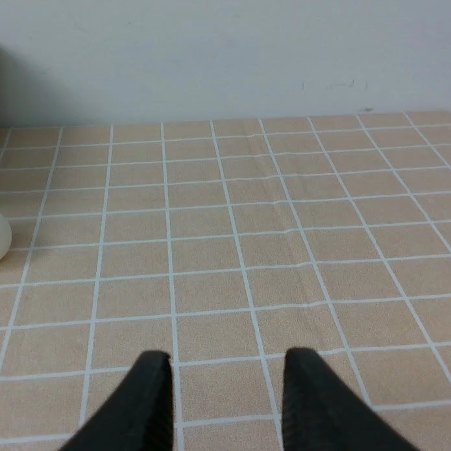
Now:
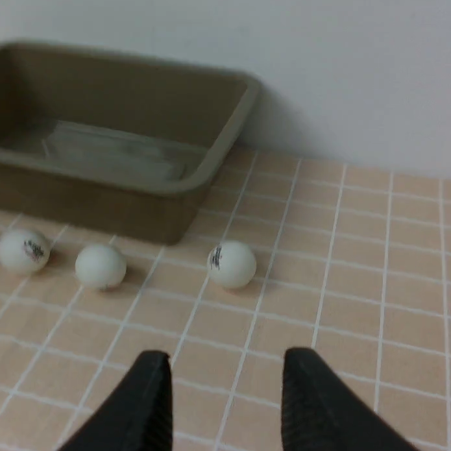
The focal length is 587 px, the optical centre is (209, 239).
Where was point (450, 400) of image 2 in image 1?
[255, 312]
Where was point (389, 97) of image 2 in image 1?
[133, 38]
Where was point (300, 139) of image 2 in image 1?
[55, 106]
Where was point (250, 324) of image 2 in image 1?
[15, 298]
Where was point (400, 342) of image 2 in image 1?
[193, 271]
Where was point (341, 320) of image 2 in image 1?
[124, 267]
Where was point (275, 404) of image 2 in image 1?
[54, 375]
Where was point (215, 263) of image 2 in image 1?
out of view
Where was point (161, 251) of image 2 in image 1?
out of view
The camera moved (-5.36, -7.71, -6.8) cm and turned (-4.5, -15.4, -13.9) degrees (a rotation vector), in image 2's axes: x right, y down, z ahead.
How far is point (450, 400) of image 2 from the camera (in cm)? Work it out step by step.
Match in image 1: (255, 312)
Lens distortion: small
Corrected for the turn = (255, 312) rotated by (4.5, 15.4, 13.9) degrees = (404, 298)
Shift in y = 298 - 400 = -102 px
Pixels from centre = 298 - 239 = 59 px
Depth = (focal length · move down - pixels from centre · move ahead) / shift = (587 · (-7.71) - 59 · (-6.8)) / (-102) = (-4525.77 - (-401.2)) / (-102) = -4124.57 / (-102) = 40.4 cm
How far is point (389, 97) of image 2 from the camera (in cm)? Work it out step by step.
Match in image 1: (133, 38)
Lens distortion: small
Corrected for the turn = (133, 38) rotated by (4.5, 15.4, 13.9) degrees = (349, -11)
Shift in y = -11 - 97 = -108 px
Pixels from centre = -11 - 239 = -250 px
Depth = (focal length · move down - pixels from centre · move ahead) / shift = (587 · (-7.71) - (-250) · (-6.8)) / (-108) = (-4525.77 - 1700) / (-108) = -6225.77 / (-108) = 57.6 cm
